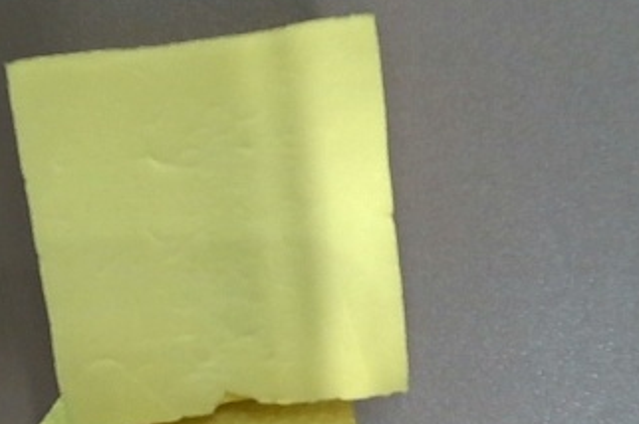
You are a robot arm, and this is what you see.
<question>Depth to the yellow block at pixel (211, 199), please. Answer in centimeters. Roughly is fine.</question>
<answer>13</answer>
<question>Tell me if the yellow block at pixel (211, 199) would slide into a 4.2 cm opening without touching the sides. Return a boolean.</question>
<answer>false</answer>
